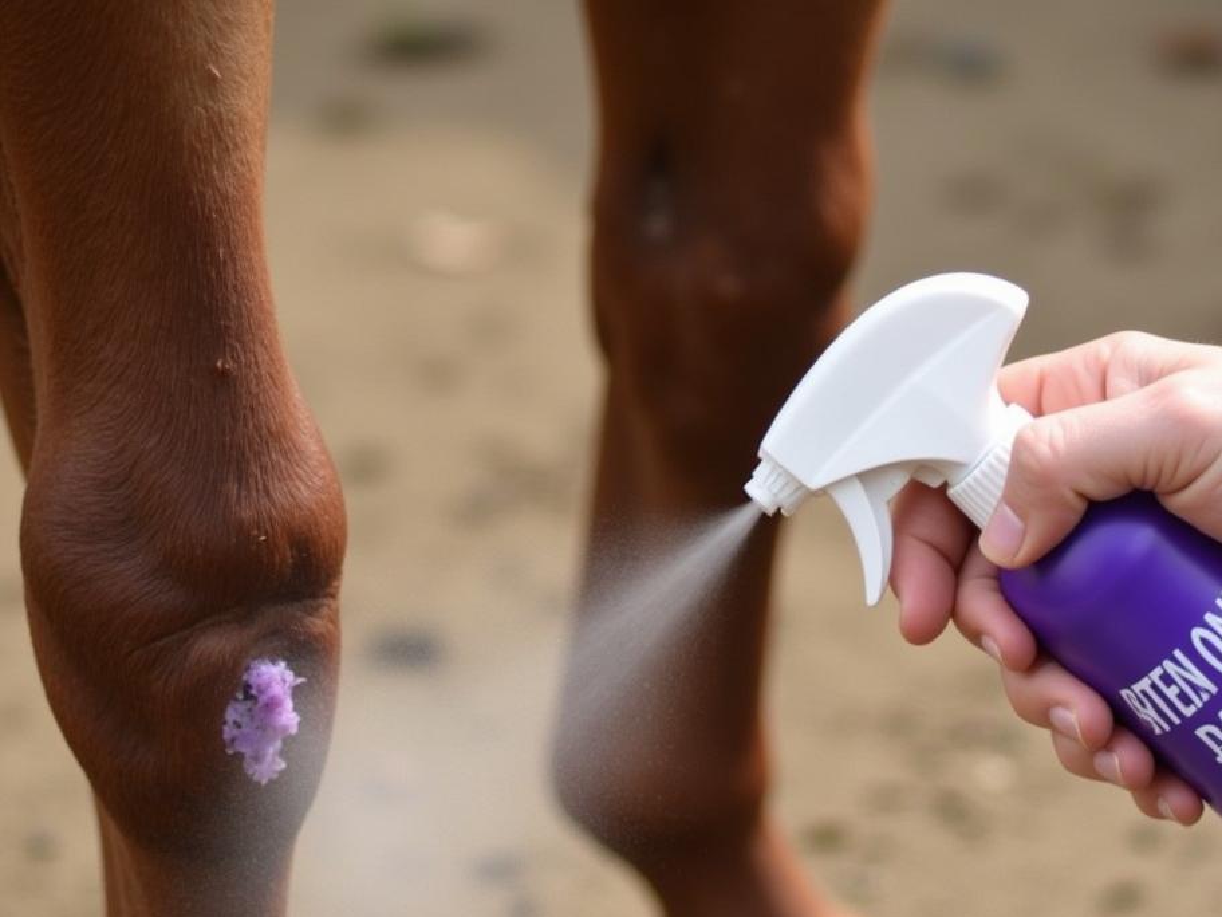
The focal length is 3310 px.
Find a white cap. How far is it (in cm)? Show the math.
Pixel: (901, 412)
Endpoints: (788, 514), (1013, 286)
Size in pixels = √((1013 - 788)² + (514 - 286)²) = 320 px
True size ≈ 8.5 cm
Distance = focal length · true size / size in pixels = 3310 · 8.5 / 320 = 87.9 cm
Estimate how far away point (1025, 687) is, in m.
0.91
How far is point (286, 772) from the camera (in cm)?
85.5
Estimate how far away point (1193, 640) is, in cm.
85.8
